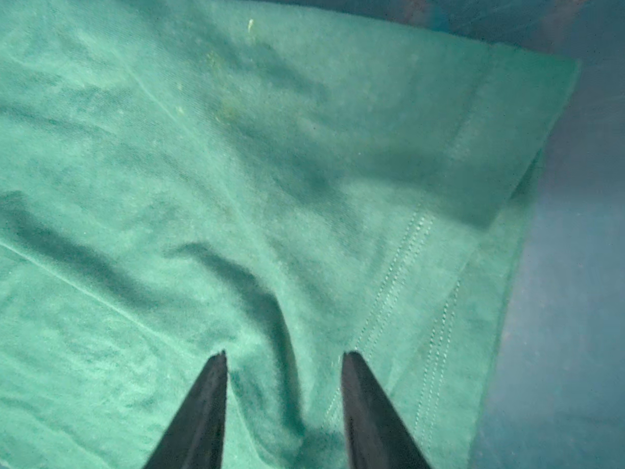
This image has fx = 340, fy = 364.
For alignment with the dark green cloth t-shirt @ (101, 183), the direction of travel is left.
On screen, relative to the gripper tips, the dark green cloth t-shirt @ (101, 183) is higher.
